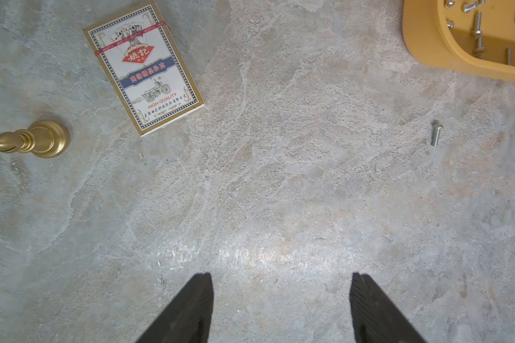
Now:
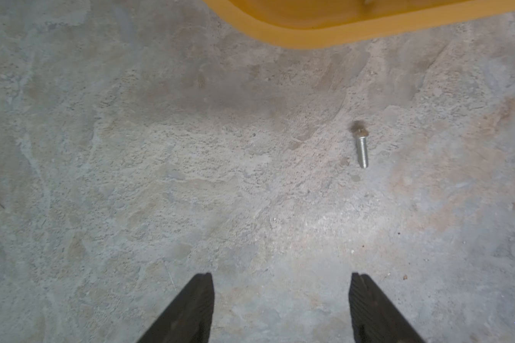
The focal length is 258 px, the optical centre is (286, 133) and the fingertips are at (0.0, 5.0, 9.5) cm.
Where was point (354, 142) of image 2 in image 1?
[432, 131]
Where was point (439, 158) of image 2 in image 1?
[468, 154]
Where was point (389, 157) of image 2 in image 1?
[446, 145]
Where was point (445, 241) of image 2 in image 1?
[461, 205]
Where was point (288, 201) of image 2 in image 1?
[389, 156]
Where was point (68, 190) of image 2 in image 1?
[259, 107]
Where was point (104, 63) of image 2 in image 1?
[317, 38]
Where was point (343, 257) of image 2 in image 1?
[409, 202]
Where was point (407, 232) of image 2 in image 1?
[445, 195]
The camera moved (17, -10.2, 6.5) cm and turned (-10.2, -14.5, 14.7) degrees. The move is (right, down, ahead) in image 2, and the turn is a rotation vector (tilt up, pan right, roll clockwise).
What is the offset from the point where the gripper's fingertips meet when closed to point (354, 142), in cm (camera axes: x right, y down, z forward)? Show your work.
Same point in image 1: (432, 131)
Lens distortion: small
Without the rotation = (432, 131) rotated by (10.2, 14.5, -14.7) degrees = (528, 23)
Shift in x = 528 - 354 = 174 px
Pixels from centre = 528 - 286 = 242 px
Depth = (focal length * move right - pixels from centre * move ahead) / shift = (258 * 17 - 242 * 6.5) / 174 = (4386 - 1573) / 174 = 2813 / 174 = 16.2 cm
Right of the camera = (x - centre x) * depth / focal length = (354 - 286) * 16.2 / 258 = 4.3 cm
Down from the camera = (y - centre y) * depth / focal length = (142 - 133) * 16.2 / 258 = 0.6 cm
Offset = (right, down, depth) - fingertips = (4.3, 0.6, 16.2) - (0.0, 5.0, 9.5) = (4.3, -4.4, 6.7) cm
Would closing now pinch that exact spot? no
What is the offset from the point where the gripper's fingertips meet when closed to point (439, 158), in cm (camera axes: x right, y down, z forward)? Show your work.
Same point in image 1: (468, 154)
Lens distortion: small
Without the rotation = (468, 154) rotated by (10.2, 14.5, -14.7) degrees = (588, 37)
Shift in x = 588 - 439 = 149 px
Pixels from centre = 588 - 286 = 302 px
Depth = (focal length * move right - pixels from centre * move ahead) / shift = (258 * 17 - 302 * 6.5) / 149 = (4386 - 1963) / 149 = 2423 / 149 = 16.3 cm
Right of the camera = (x - centre x) * depth / focal length = (439 - 286) * 16.3 / 258 = 9.7 cm
Down from the camera = (y - centre y) * depth / focal length = (158 - 133) * 16.3 / 258 = 1.6 cm
Offset = (right, down, depth) - fingertips = (9.7, 1.6, 16.3) - (0.0, 5.0, 9.5) = (9.7, -3.4, 6.8) cm
Would closing now pinch that exact spot? no
